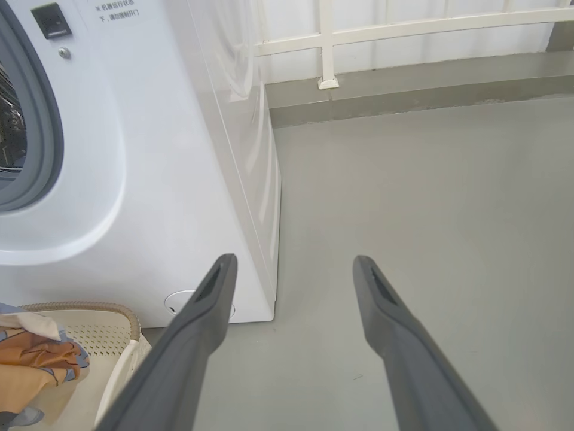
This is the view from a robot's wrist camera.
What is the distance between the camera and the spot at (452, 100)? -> Somewhere near 906 mm.
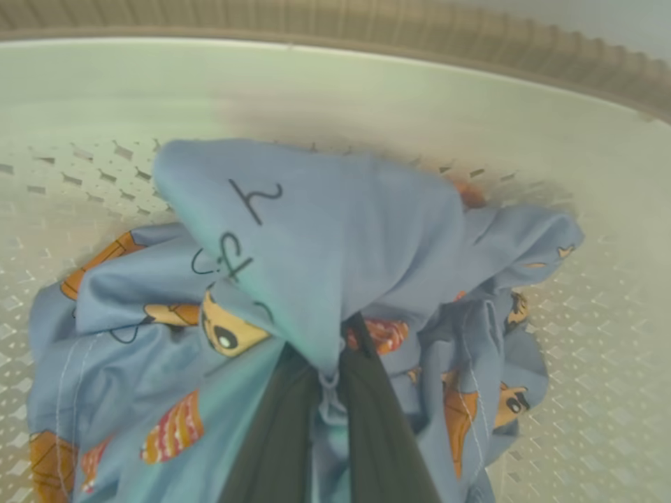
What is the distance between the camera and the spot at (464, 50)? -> Somewhere near 76 mm.
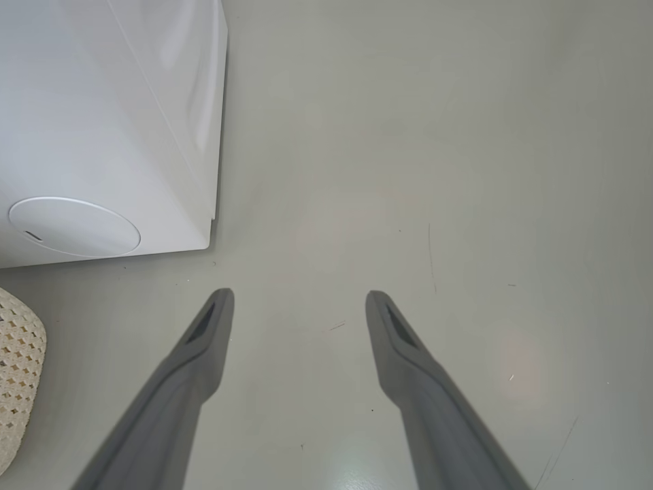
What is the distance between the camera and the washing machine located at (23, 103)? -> Somewhere near 161 mm.
